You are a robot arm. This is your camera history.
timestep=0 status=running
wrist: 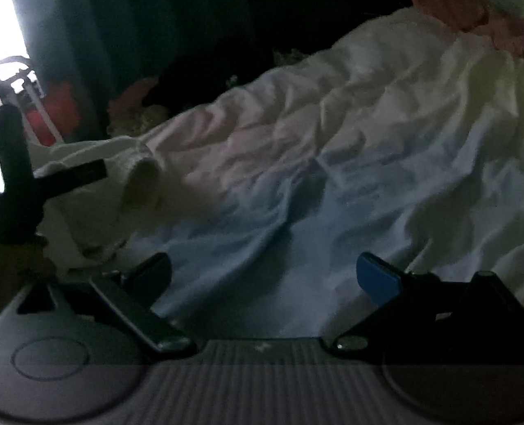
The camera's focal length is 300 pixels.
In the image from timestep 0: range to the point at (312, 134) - 14.7 in
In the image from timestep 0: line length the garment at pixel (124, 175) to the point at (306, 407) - 14.2 in
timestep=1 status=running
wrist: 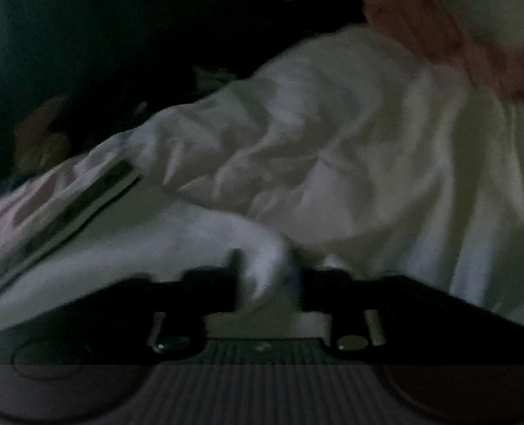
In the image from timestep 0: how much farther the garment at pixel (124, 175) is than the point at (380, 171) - 2.5 in
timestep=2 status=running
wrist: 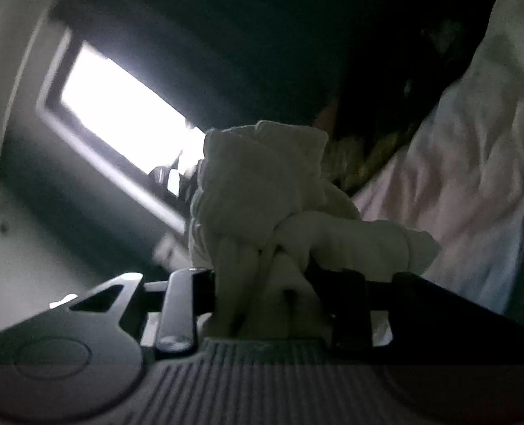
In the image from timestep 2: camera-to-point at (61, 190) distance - 74.5 in
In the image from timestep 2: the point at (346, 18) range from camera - 46.5 in
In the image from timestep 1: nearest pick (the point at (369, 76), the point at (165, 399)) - the point at (165, 399)
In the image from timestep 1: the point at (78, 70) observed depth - 39.8 in
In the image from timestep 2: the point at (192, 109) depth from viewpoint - 58.8 in
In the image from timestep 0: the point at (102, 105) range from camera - 50.3 in
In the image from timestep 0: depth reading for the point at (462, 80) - 14.5 in
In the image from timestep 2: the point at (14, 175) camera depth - 73.0 in
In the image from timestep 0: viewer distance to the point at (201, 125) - 19.0 in
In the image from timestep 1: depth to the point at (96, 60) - 40.7 in
